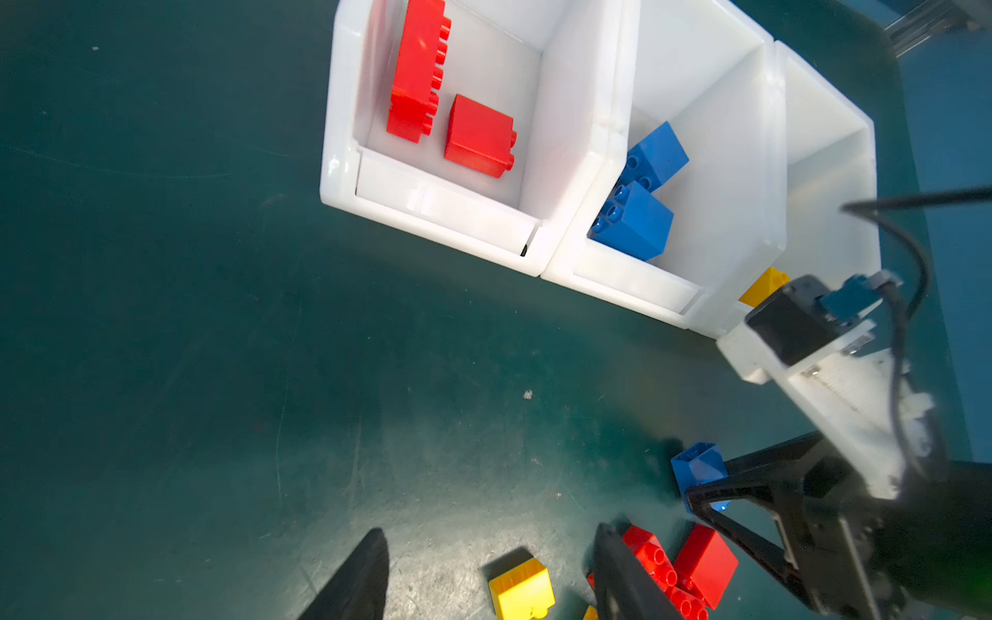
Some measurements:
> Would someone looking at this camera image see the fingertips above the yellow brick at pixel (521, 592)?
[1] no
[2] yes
2
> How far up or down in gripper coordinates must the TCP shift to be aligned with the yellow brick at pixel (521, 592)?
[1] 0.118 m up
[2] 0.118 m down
2
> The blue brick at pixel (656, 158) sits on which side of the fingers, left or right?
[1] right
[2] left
1
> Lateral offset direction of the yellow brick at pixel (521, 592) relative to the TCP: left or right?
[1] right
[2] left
1
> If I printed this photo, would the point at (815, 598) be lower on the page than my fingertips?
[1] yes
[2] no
1
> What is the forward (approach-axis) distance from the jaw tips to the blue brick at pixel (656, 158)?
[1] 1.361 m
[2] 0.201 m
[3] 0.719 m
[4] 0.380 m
2
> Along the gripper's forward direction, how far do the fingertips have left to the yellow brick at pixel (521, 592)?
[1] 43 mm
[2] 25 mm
1
